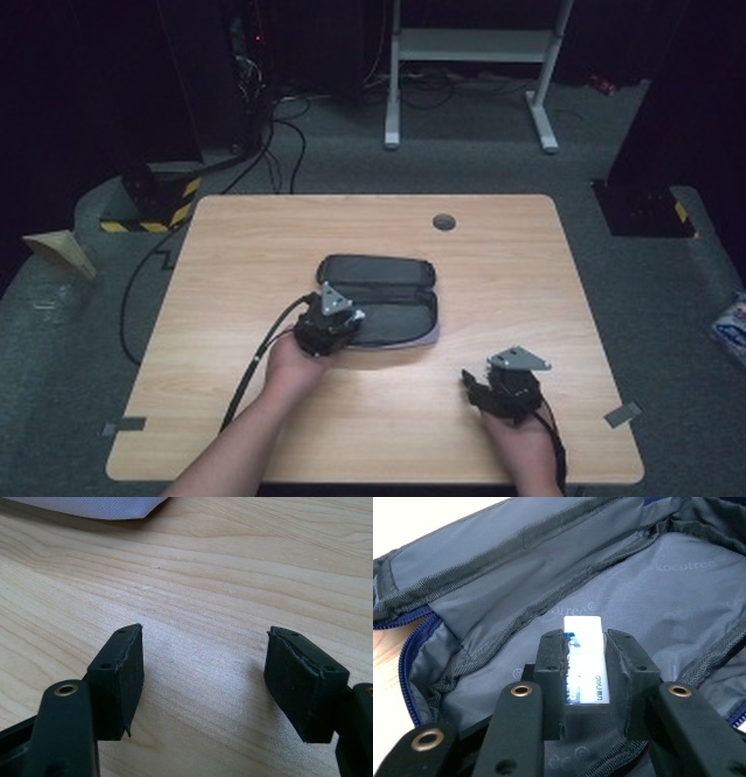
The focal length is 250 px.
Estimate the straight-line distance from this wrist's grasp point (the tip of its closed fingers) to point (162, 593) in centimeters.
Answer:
3.9

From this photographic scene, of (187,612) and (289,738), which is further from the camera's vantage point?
(187,612)

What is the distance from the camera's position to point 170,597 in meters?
0.13

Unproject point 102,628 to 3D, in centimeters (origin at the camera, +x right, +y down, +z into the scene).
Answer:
(-3.9, -0.4, 11.9)

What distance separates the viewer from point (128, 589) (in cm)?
13.0

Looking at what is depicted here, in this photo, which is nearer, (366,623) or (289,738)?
(289,738)

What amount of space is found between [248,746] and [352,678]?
0.180ft

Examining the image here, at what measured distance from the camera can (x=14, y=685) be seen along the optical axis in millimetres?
104

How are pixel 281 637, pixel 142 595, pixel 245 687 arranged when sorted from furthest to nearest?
pixel 142 595
pixel 245 687
pixel 281 637

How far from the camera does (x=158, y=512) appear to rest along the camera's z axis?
0.16 meters

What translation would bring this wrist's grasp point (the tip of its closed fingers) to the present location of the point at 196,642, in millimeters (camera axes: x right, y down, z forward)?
(-3, -4, 3)

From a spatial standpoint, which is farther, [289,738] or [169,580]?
[169,580]

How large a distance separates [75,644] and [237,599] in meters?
0.08

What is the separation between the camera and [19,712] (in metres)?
0.10

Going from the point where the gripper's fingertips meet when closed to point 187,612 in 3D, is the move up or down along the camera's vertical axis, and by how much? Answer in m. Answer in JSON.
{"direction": "up", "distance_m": 0.019}

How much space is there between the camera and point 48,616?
0.12 meters

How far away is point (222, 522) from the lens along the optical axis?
0.16 metres

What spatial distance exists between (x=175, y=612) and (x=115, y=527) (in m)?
0.07

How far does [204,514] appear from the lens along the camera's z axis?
0.529 feet

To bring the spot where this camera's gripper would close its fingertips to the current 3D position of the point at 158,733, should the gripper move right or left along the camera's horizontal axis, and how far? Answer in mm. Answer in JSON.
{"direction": "left", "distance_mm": 18}

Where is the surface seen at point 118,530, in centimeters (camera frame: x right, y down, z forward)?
(-4.1, -6.5, 15.2)

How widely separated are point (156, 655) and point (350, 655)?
87mm

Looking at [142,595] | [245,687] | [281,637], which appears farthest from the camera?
[142,595]

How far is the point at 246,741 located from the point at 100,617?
0.08 metres

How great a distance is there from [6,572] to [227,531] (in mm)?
127

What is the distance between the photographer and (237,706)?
10.2 centimetres

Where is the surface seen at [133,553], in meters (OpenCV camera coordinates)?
(-0.030, -0.047, 0.143)
